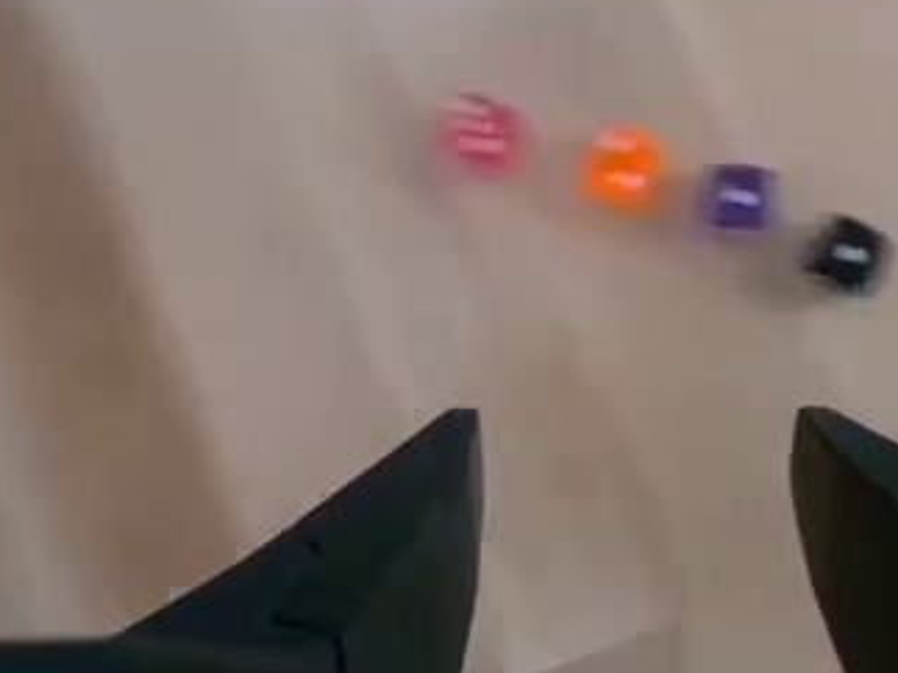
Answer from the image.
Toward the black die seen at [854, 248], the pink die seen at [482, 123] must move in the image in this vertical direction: down.
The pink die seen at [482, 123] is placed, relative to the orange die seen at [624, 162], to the left in this shot.
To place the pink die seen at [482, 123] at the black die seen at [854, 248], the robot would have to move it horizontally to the right in the image.
